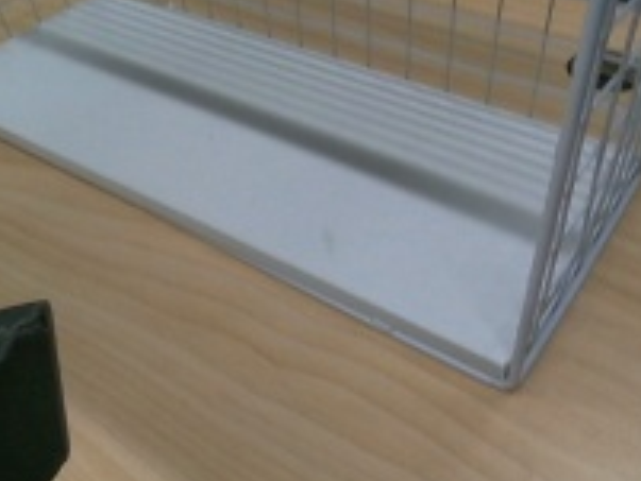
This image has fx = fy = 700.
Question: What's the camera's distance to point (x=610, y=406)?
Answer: About 26.2 centimetres.

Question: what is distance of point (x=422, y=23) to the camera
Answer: About 48.2 centimetres.

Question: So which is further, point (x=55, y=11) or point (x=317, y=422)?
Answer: Point (x=55, y=11).

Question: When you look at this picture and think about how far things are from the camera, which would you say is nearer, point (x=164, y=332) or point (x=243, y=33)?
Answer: Point (x=164, y=332).

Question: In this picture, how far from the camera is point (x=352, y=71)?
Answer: About 41.9 centimetres.

